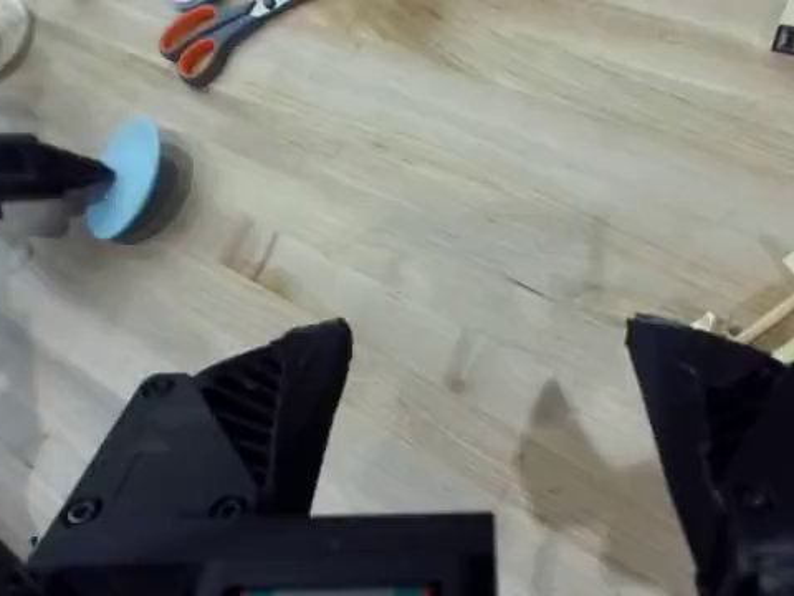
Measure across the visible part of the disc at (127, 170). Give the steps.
True span ≈ 11.4 cm
Edge pixels: (110, 239), (141, 119)
Apparent span = sqrt((141 - 110)^2 + (239 - 119)^2) = 124 px
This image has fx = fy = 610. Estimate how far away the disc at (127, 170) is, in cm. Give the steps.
Distance = focal length * true span / apparent span = 610 * 11.4 / 124 = 56.1 cm
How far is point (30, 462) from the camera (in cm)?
51.5
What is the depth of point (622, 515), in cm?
37.6
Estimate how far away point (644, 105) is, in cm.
43.9
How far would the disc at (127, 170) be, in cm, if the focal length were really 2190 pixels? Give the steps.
Distance = focal length * true span / apparent span = 2190 * 11.4 / 124 = 201.3 cm
